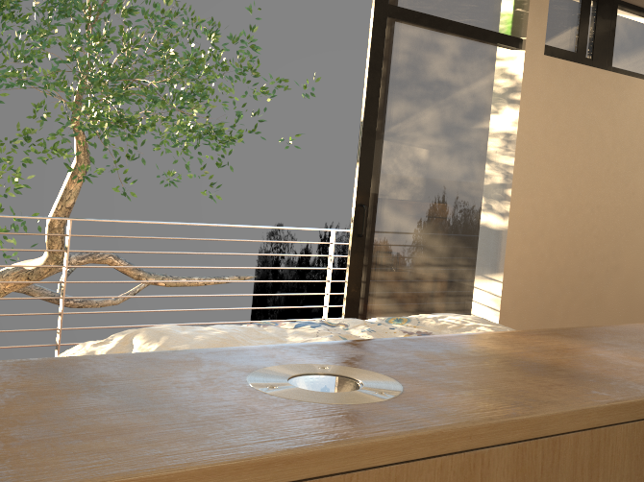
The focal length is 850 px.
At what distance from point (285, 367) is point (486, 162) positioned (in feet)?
13.7

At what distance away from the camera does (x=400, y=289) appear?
15.1ft

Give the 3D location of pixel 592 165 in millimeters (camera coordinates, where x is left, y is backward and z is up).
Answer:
(-1737, -5287, 480)

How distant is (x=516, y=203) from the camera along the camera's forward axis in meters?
4.96

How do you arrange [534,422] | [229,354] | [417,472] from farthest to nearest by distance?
[229,354], [534,422], [417,472]

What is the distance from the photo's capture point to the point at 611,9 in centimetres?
531

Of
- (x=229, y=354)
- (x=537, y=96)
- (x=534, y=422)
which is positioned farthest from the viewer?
(x=537, y=96)

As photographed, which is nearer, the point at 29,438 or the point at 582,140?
the point at 29,438

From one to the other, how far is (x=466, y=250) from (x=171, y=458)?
14.3 ft

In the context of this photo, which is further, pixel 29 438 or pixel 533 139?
pixel 533 139

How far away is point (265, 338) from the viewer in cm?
293

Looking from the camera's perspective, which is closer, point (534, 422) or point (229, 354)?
point (534, 422)

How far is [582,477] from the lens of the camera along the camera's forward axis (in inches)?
30.0

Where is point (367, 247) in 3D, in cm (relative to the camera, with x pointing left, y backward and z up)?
(-24, -445, -3)

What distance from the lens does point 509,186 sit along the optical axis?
194 inches

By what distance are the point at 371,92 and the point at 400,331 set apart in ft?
5.39

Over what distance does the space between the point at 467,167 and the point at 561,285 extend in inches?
43.4

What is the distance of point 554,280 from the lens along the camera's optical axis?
205 inches

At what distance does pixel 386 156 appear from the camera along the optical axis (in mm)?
4449

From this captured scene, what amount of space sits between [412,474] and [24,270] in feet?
35.0

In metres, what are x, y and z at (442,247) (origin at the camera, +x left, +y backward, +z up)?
(-0.67, -4.73, -0.04)

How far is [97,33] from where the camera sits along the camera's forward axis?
7.30 meters

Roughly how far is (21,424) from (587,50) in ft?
17.0
